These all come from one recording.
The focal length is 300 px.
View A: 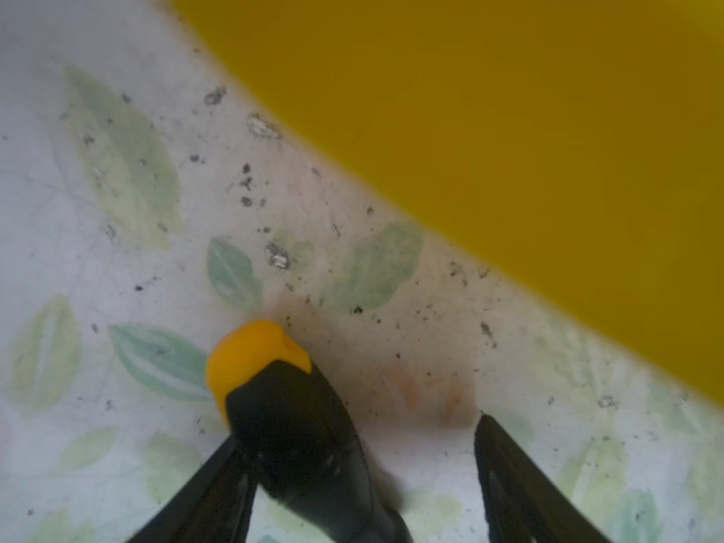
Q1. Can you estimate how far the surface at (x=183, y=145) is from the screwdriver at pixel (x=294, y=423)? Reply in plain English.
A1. The screwdriver at pixel (x=294, y=423) and the surface at (x=183, y=145) are 7.3 cm apart.

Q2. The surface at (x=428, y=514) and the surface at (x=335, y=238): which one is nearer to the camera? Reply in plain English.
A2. Out of the surface at (x=428, y=514) and the surface at (x=335, y=238), closest to the camera is the surface at (x=335, y=238).

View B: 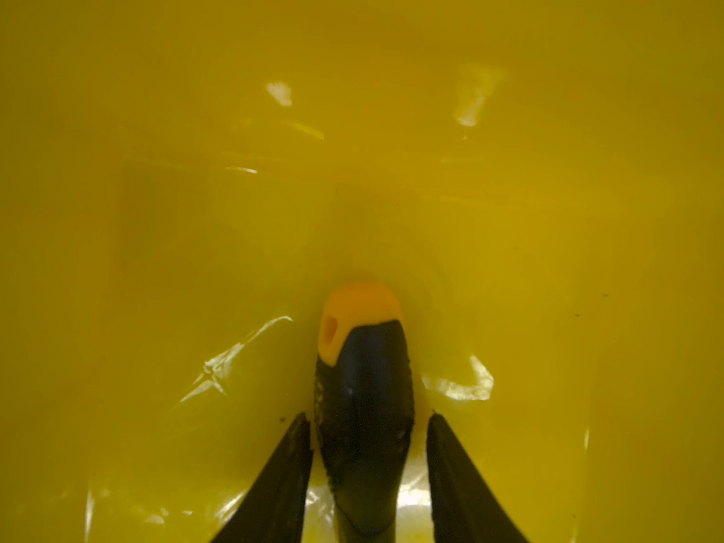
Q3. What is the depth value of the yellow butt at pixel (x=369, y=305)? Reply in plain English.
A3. Relative to the camera, the yellow butt at pixel (x=369, y=305) sits at a depth of 8.1 cm.

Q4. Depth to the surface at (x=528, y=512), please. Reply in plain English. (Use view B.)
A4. Looking through the camera, the surface at (x=528, y=512) is about 11.0 cm away.

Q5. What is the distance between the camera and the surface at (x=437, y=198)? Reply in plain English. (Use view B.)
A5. The distance from the camera to the surface at (x=437, y=198) comes out to 9.1 cm.

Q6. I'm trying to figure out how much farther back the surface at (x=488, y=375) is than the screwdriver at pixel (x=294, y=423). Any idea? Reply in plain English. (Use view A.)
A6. Behind the screwdriver at pixel (x=294, y=423), at a greater camera distance, sits the surface at (x=488, y=375), by 2.5 cm.

